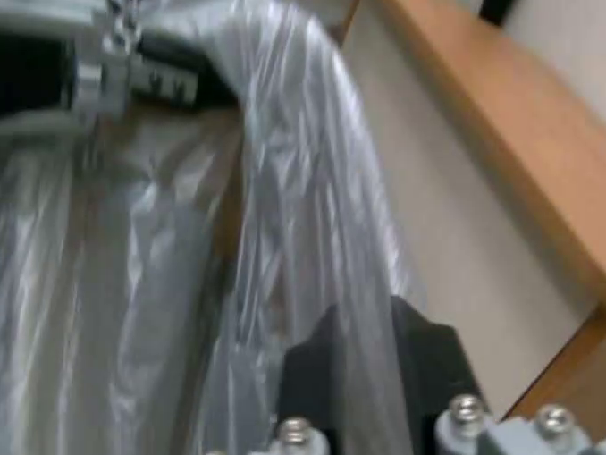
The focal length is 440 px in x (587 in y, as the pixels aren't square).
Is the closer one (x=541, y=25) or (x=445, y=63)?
(x=445, y=63)

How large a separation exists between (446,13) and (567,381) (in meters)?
0.365

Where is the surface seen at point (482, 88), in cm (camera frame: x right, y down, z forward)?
(15.3, -8.9, 36.3)

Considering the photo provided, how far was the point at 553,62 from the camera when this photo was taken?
0.632 m

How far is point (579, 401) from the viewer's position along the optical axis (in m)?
0.293

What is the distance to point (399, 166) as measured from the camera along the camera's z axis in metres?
0.414

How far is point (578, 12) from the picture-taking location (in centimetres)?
60.6

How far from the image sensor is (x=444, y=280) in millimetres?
347

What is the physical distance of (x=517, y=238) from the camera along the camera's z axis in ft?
0.946

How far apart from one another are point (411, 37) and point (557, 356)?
241mm

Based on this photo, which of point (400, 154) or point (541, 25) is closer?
point (400, 154)

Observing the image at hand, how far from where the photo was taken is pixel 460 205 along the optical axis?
33.7 centimetres

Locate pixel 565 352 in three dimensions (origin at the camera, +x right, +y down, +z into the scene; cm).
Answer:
(17.2, 6.1, 26.6)

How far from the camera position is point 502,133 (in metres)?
0.308

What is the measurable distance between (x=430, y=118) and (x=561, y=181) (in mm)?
116

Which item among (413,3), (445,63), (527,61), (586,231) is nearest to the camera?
(586,231)

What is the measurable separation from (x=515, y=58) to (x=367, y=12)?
8.09 inches
